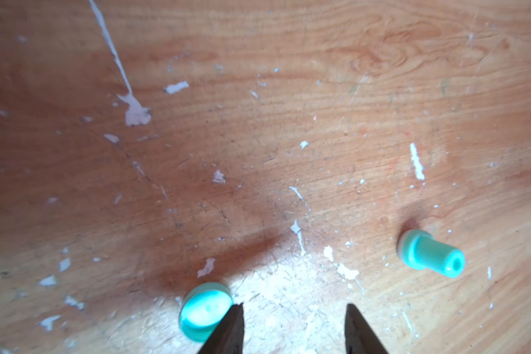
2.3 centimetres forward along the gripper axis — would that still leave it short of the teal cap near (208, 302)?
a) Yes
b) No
b) No
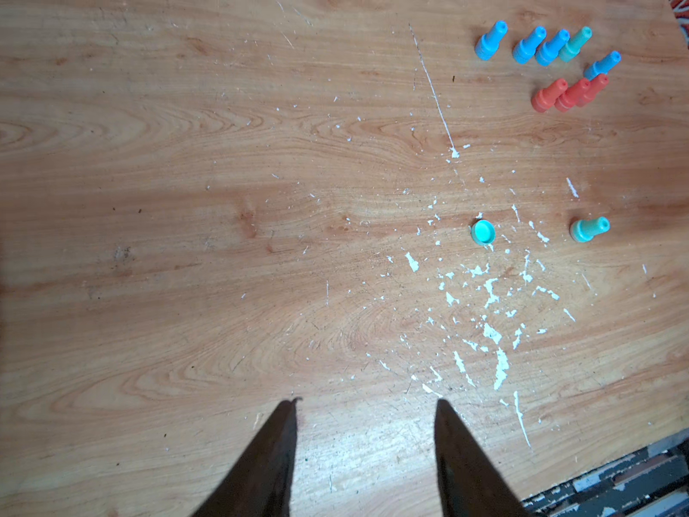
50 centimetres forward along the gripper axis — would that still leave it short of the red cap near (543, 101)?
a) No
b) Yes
a) No
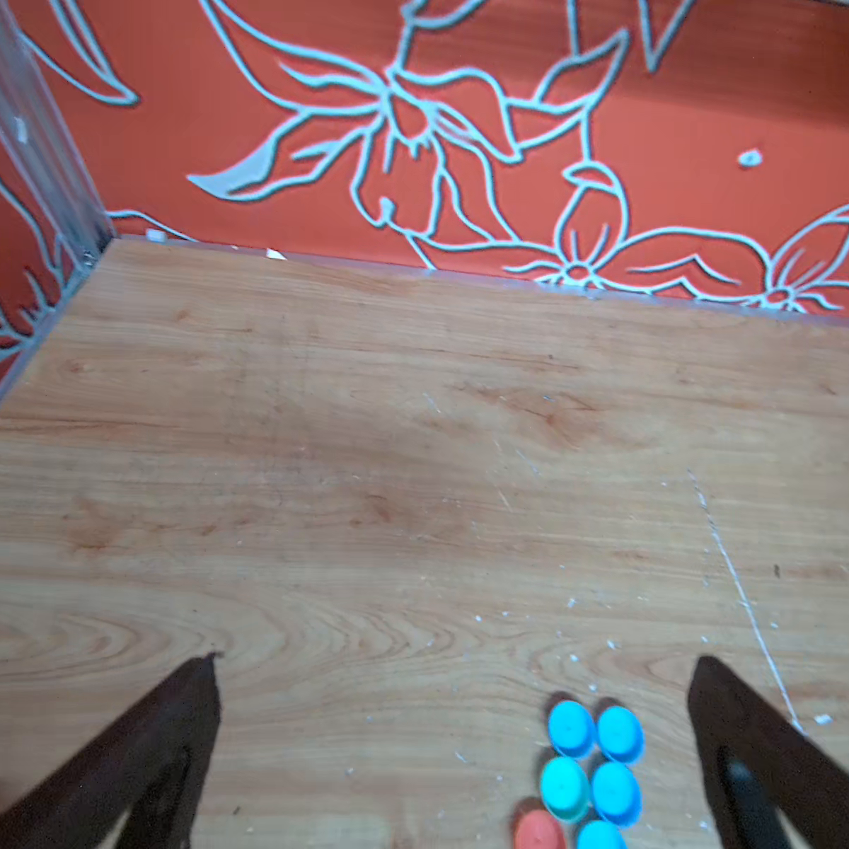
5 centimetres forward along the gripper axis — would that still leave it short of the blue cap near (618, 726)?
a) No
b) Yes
b) Yes
